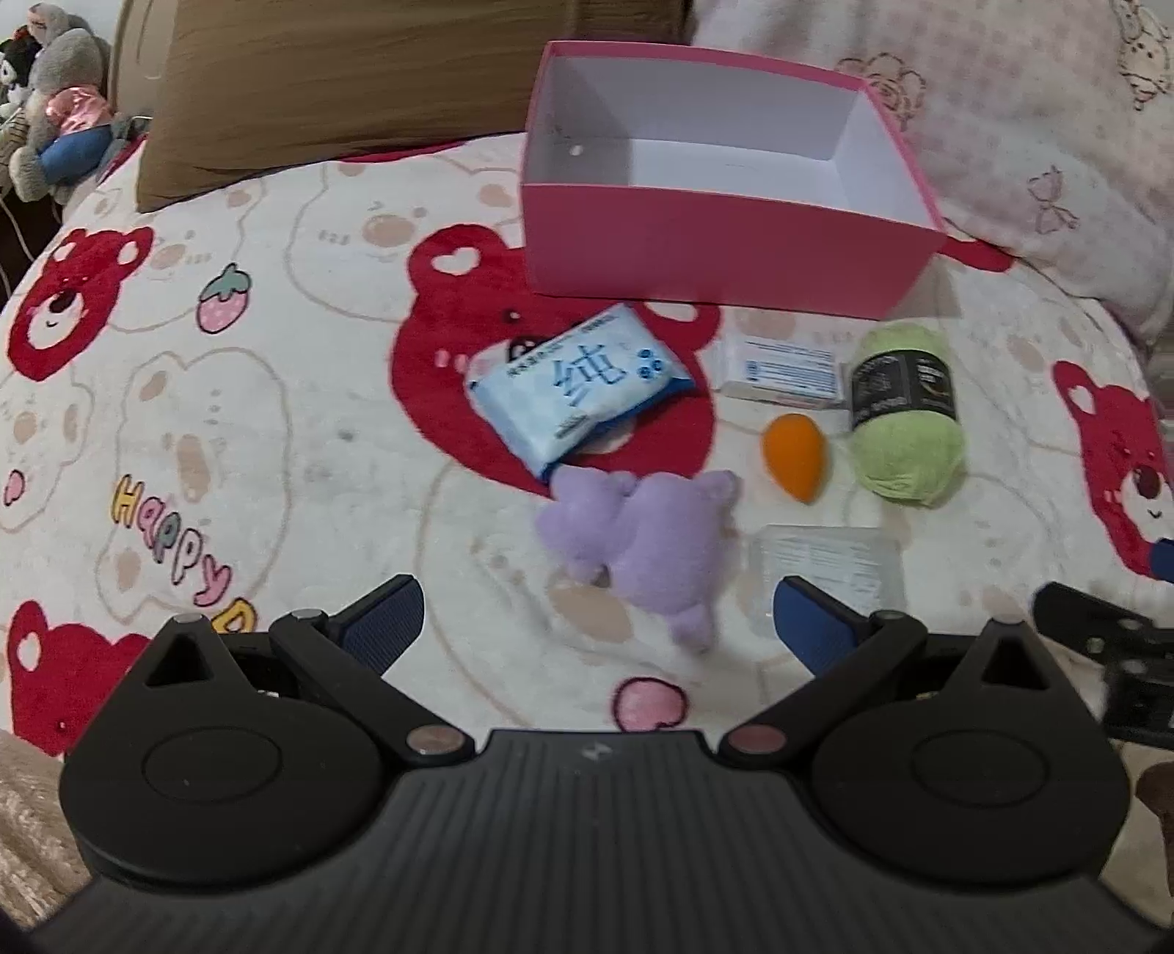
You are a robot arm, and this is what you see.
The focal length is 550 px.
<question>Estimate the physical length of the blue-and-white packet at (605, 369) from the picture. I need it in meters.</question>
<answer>It comes to about 0.118 meters.</answer>
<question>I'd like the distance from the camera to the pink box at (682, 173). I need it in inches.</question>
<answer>17.4 inches or so.</answer>
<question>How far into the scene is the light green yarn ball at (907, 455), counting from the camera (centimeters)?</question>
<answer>About 28.7 centimeters.</answer>
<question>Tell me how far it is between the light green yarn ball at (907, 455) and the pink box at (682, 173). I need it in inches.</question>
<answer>Approximately 12.3 inches.</answer>
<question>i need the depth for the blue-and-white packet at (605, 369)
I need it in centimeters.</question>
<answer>The camera is 34.0 centimeters from the blue-and-white packet at (605, 369).</answer>
